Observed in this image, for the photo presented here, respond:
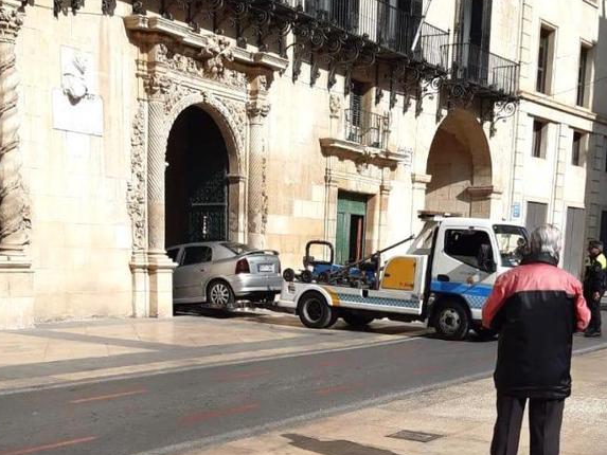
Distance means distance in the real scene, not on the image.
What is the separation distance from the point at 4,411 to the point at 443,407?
166 inches

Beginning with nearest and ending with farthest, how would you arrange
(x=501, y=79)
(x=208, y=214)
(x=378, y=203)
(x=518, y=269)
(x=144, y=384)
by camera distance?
(x=518, y=269) < (x=144, y=384) < (x=208, y=214) < (x=378, y=203) < (x=501, y=79)

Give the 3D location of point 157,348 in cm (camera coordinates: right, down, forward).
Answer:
(-219, 182, 1077)

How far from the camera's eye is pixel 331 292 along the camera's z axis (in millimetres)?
14254

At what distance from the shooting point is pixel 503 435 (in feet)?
14.5

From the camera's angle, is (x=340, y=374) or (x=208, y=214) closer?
(x=340, y=374)

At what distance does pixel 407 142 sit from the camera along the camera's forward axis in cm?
2293

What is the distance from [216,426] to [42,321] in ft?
25.1

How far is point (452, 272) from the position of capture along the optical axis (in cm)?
1305

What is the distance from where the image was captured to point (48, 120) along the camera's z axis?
12977 mm

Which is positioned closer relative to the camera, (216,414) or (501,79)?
(216,414)

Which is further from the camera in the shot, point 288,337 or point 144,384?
point 288,337

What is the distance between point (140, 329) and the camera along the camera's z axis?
12.8m

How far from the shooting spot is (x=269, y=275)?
1565 centimetres

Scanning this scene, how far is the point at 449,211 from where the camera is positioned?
28.2 m

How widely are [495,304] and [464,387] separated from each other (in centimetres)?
403

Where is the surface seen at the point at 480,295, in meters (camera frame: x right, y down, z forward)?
(3.17, 1.22, 12.73)

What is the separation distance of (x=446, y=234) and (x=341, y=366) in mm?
4323

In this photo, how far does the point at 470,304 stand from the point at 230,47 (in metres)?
7.99

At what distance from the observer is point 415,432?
19.8ft

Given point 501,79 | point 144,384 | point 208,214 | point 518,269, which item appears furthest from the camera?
point 501,79

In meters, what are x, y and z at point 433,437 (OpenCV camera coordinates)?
(1.08, 1.74, 5.87)

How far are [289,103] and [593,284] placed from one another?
8.82 metres
